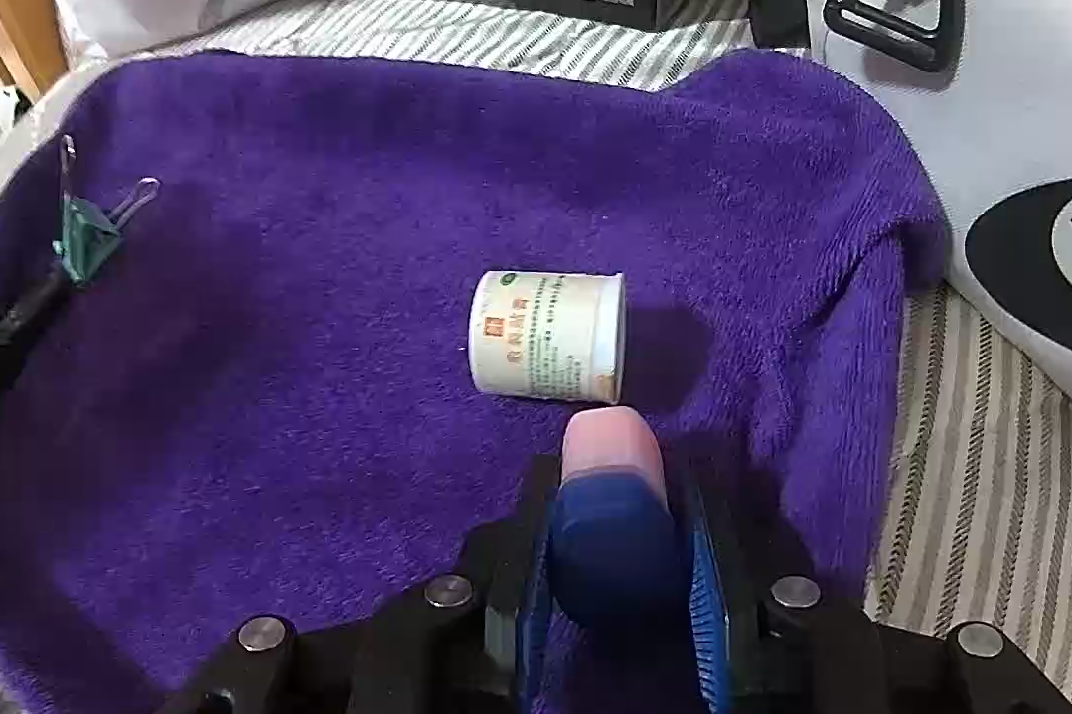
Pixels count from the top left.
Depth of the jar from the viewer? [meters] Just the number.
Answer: 0.126
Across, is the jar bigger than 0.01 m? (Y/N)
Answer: Y
